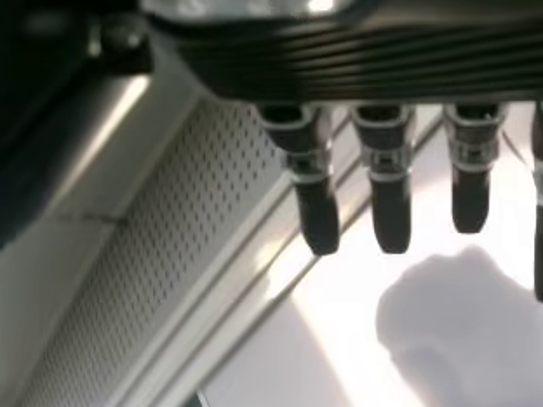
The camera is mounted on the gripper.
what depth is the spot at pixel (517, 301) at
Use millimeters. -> 690 millimeters
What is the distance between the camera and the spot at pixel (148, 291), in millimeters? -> 1203 millimeters
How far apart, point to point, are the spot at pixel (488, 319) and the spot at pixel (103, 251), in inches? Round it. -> 34 inches
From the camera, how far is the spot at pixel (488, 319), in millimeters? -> 714 millimeters
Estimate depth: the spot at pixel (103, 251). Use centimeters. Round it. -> 135 centimeters
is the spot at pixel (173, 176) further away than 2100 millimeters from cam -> no
